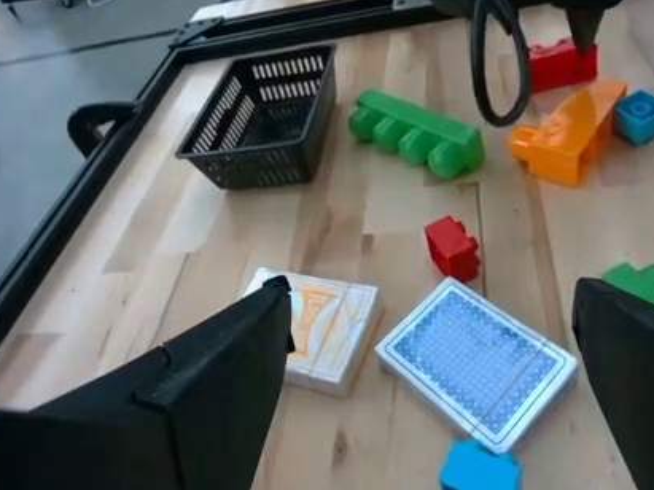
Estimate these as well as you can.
If I poke the left side of the long green brick at [439, 142], as seen in the image, does it move closer to the orange brick at [560, 147]?
[1] no
[2] yes
Answer:
2
If the long green brick at [439, 142] were pushed sideways toward the image's nearest edge, would it go right or left?
[1] left
[2] right
Answer:
2
Measuring x from the photo's centre, increasing to the right, is the orange brick at [560, 147]'s horizontal error positive or negative?
[1] positive
[2] negative
Answer:
1
